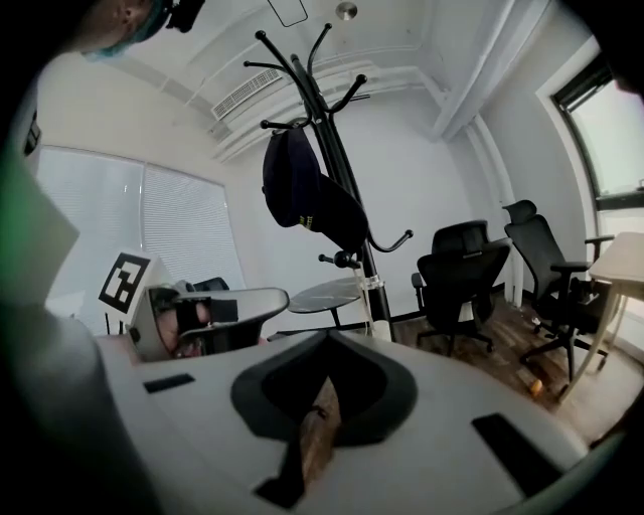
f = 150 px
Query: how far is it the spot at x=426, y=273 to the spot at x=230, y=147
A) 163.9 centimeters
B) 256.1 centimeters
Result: B) 256.1 centimeters
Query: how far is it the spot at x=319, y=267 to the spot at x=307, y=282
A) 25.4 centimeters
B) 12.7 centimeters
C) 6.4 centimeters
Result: A) 25.4 centimeters
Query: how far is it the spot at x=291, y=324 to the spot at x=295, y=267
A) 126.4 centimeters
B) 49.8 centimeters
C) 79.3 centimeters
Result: C) 79.3 centimeters
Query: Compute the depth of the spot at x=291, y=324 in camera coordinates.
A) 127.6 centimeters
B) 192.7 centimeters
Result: B) 192.7 centimeters
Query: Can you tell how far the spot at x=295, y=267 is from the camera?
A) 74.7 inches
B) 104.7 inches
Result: A) 74.7 inches
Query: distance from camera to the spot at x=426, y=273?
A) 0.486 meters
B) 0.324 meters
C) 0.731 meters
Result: C) 0.731 meters
